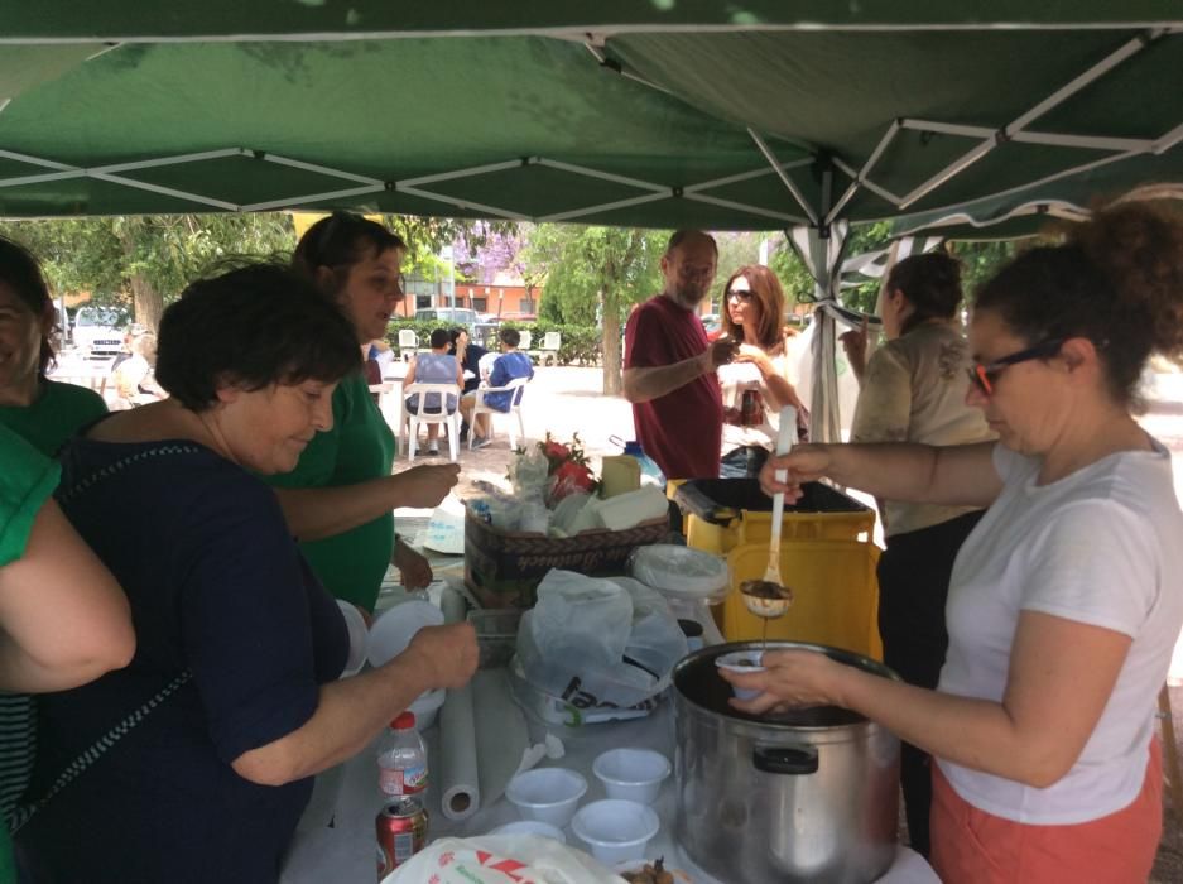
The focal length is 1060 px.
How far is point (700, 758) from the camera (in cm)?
124.9
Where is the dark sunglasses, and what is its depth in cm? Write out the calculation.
Location: (999, 364)
Opposite edges: (971, 380), (1063, 340)
Size in the image = sqrt((1063 - 971)^2 + (380 - 340)^2) = 100 px
Actual size: about 12.5 cm
Distance from the camera = focal length * actual size / size in the image = 1060 * 12.5 / 100 = 132.5 cm
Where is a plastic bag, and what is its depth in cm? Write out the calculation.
Location: (599, 640)
Opposite edges: (518, 630), (686, 652)
Size in the image = sqrt((686 - 518)^2 + (652 - 630)^2) = 169 px
Actual size: about 25.7 cm
Distance from the camera = focal length * actual size / size in the image = 1060 * 25.7 / 169 = 161.2 cm
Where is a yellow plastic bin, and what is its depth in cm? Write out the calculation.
Location: (754, 514)
Opposite edges: (683, 512), (873, 519)
Size in the image = sqrt((873 - 683)^2 + (519 - 512)^2) = 190 px
Actual size: about 45.5 cm
Distance from the camera = focal length * actual size / size in the image = 1060 * 45.5 / 190 = 253.8 cm
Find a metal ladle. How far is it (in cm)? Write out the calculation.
Location: (770, 585)
Opposite edges: (765, 633), (790, 406)
Size in the image = sqrt((790 - 765)^2 + (633 - 406)^2) = 228 px
Actual size: about 34.2 cm
Distance from the camera = focal length * actual size / size in the image = 1060 * 34.2 / 228 = 159.0 cm
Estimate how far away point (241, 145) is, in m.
3.451
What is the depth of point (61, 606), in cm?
104.5
